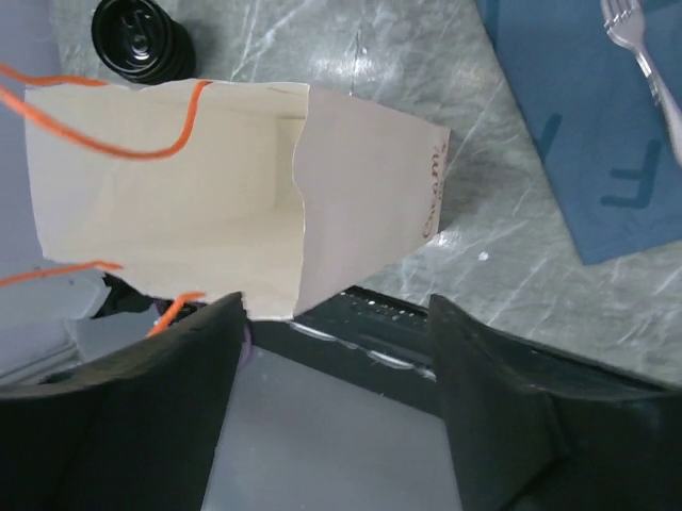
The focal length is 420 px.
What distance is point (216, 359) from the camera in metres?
0.124

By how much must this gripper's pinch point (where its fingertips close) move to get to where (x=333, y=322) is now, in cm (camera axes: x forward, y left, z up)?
(37.2, 1.5, -6.7)

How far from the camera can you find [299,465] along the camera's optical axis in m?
0.601

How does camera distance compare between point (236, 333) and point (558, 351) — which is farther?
point (558, 351)

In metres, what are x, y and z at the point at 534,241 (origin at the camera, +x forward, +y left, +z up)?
(0.402, -0.178, 0.012)

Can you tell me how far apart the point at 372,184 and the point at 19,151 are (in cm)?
67.8

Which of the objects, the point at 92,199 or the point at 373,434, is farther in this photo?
the point at 373,434

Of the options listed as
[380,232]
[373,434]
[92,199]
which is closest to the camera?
[380,232]

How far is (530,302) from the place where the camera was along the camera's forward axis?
16.39 inches

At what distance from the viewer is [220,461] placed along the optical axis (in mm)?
680

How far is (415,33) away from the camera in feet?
1.337

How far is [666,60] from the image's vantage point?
32.5 cm

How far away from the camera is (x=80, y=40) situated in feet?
2.009

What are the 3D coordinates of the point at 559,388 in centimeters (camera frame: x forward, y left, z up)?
(7.0, -3.6, -2.3)

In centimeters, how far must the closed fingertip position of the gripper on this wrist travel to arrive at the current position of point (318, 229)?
6.5

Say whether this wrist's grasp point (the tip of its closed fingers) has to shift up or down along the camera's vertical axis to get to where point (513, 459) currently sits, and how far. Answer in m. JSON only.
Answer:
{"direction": "down", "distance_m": 0.019}

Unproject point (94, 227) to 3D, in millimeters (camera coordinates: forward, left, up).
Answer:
(311, 191, 20)

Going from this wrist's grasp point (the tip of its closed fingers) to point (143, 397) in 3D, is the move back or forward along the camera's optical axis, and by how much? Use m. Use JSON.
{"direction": "back", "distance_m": 0.068}

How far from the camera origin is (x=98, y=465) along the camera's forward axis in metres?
0.068

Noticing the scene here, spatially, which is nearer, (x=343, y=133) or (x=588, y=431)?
(x=588, y=431)

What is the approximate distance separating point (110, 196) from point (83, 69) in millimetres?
439

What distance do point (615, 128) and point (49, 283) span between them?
1.815 feet

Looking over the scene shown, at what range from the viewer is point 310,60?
0.461 metres

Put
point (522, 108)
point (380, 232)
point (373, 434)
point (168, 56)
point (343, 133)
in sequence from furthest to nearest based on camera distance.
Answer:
point (373, 434), point (168, 56), point (522, 108), point (380, 232), point (343, 133)

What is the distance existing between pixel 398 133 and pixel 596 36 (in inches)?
8.07

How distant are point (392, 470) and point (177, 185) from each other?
42.6cm

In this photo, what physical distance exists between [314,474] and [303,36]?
56.8 cm
